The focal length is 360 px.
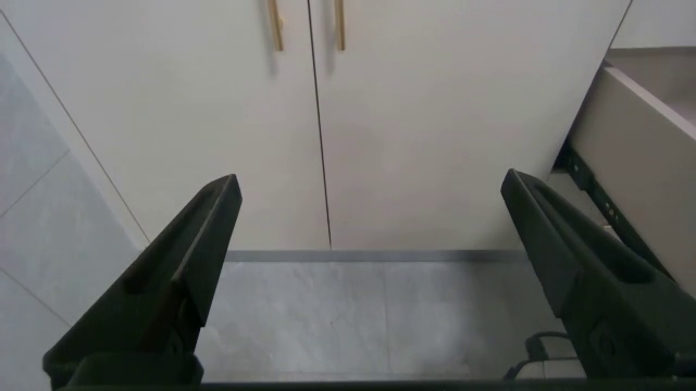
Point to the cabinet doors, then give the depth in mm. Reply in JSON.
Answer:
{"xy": [311, 121], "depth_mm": 586}

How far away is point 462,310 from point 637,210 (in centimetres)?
45.6

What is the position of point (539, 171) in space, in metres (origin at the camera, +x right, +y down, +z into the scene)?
(0.361, -0.052, 0.655)

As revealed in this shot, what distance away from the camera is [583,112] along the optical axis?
58.9cm

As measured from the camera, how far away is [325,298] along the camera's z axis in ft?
2.929

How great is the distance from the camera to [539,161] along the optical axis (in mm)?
642

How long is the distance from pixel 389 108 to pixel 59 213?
59.4 centimetres

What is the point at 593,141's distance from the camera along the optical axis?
1.868 feet

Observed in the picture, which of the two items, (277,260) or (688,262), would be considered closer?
(688,262)

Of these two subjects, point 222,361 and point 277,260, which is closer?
point 222,361

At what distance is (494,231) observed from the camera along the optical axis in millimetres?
792

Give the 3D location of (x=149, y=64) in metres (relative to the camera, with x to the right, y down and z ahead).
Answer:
(-0.288, -0.198, 0.516)

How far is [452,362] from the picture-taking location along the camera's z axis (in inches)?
29.75

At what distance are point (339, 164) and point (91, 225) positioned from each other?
0.498 m

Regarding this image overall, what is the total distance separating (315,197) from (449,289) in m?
0.433

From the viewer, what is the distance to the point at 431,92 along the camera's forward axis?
547mm

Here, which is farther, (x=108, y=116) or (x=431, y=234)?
(x=431, y=234)

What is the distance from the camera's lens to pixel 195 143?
619 millimetres
